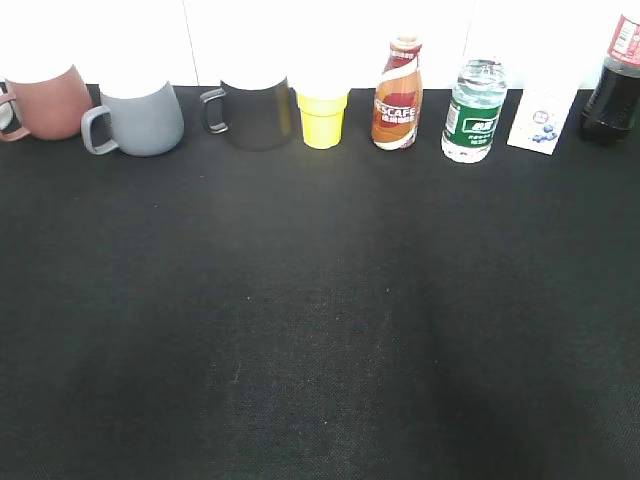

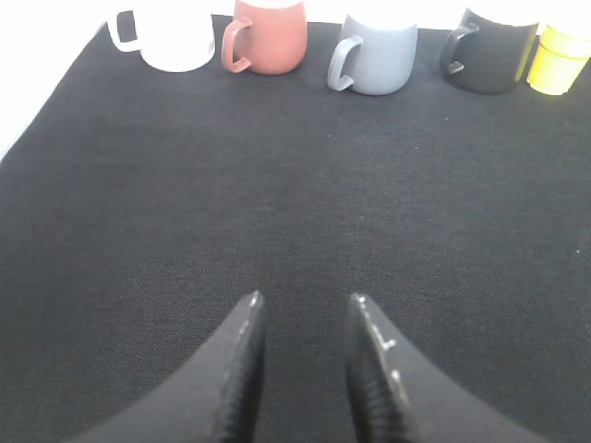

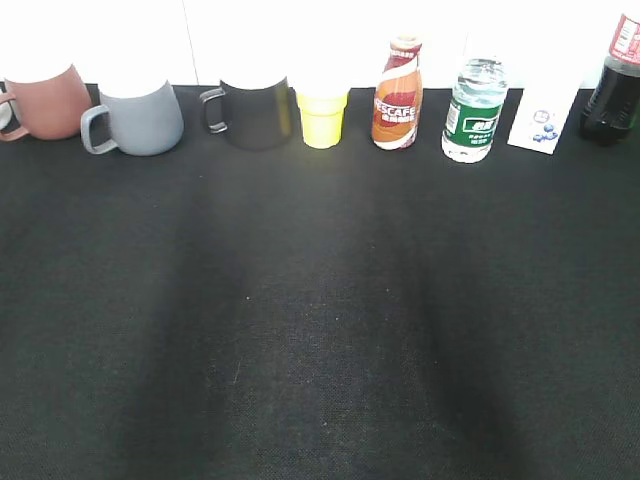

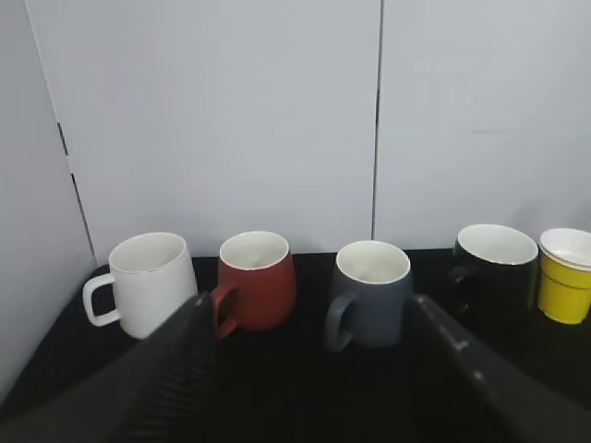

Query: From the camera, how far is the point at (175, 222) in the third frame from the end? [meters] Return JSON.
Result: {"answer_m": 0.383}
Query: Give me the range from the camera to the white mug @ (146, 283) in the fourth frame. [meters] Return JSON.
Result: {"answer_m": 0.496}
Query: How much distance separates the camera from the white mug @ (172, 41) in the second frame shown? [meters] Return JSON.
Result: {"answer_m": 0.529}
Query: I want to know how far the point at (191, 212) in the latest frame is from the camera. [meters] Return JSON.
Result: {"answer_m": 0.649}
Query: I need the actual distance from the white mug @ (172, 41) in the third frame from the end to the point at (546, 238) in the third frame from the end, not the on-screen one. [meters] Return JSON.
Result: {"answer_m": 0.440}
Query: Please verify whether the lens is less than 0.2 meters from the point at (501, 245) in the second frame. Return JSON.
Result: {"answer": false}
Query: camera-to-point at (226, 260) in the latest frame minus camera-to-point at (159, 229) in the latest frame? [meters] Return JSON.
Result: {"answer_m": -0.119}
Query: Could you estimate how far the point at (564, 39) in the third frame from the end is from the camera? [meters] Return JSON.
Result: {"answer_m": 0.508}
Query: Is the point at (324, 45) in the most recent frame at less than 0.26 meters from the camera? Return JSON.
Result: {"answer": false}
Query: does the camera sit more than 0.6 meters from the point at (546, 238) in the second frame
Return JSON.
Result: {"answer": false}
